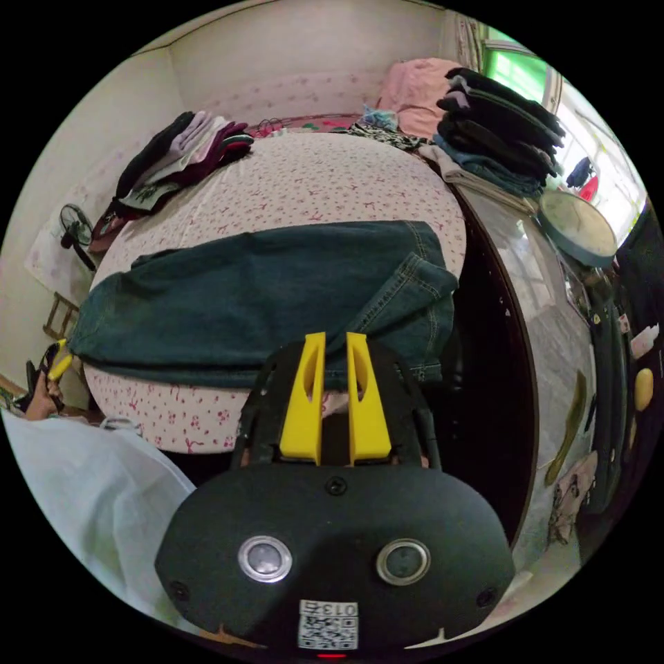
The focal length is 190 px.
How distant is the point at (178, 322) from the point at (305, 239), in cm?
30.8

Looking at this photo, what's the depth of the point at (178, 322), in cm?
31.1

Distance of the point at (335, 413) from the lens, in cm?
25.4

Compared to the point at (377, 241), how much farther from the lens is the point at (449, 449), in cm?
21.5

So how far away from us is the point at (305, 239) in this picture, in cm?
36.4

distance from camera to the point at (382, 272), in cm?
32.9

